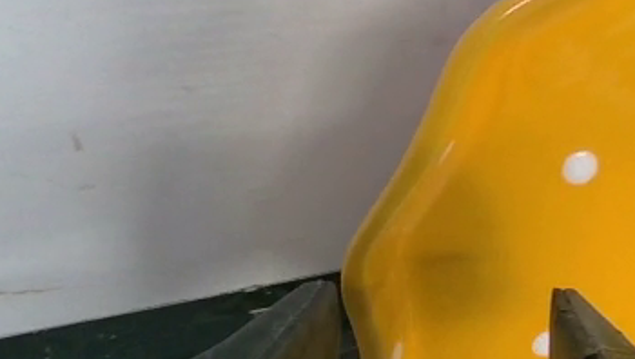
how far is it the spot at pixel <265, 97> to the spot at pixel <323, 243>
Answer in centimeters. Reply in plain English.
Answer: About 4.2 centimeters.
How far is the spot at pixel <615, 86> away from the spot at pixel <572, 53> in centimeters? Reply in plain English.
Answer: That's roughly 1.3 centimeters.
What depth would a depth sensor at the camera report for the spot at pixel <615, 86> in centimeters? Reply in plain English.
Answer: Estimated at 15.3 centimeters.
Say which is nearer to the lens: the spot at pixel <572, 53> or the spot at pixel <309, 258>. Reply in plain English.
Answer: I'd say the spot at pixel <572, 53>.
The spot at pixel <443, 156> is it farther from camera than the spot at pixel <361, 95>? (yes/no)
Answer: No.
